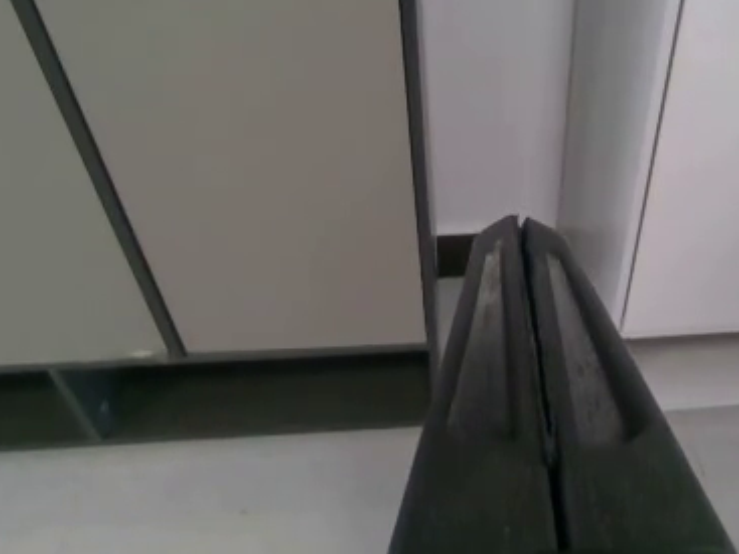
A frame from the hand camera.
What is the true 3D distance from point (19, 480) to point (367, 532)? 0.301 meters
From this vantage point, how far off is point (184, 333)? 0.512 meters
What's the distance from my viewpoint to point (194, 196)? 0.431 meters
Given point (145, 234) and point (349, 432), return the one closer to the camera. point (145, 234)
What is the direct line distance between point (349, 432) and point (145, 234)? 0.251 meters
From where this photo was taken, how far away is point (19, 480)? 0.599 meters
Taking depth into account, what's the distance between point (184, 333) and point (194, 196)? 0.126 meters
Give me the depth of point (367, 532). 0.522 meters
